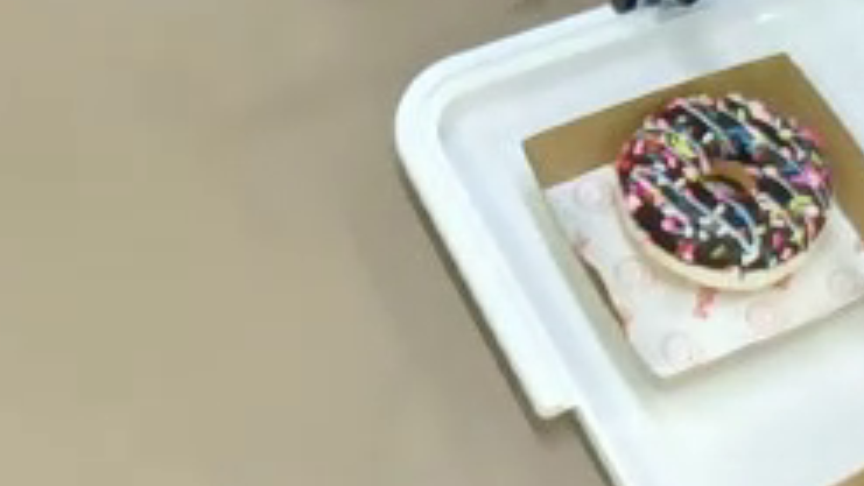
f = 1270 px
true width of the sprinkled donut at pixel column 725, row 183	3.6in
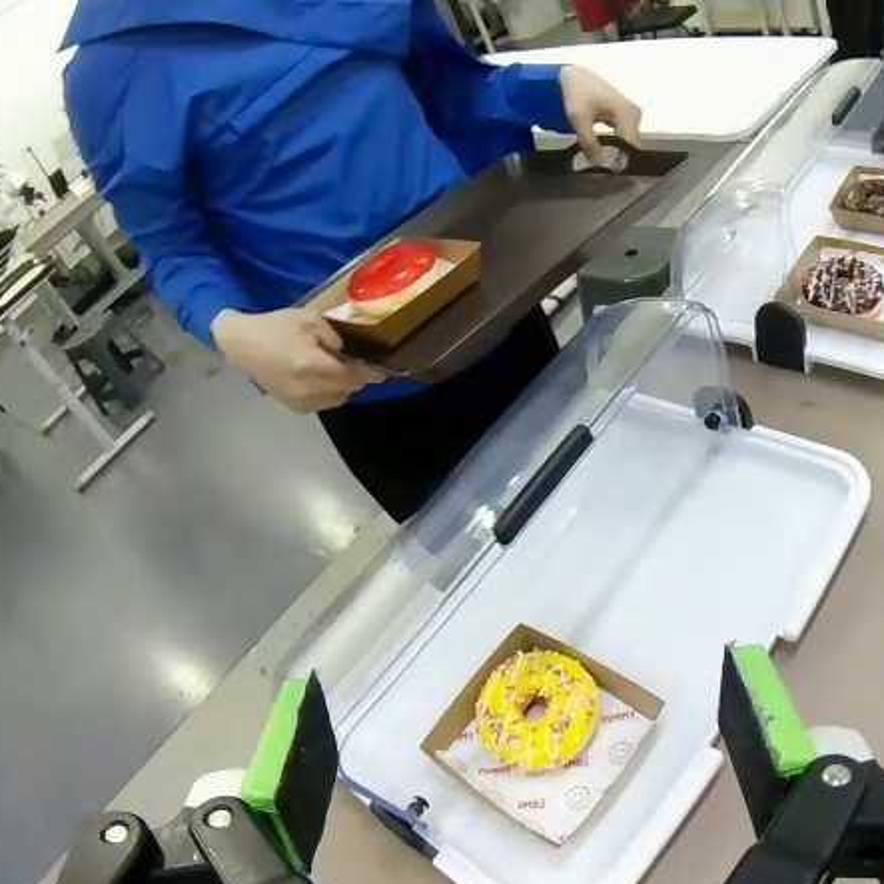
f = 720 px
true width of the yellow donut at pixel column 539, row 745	3.6in
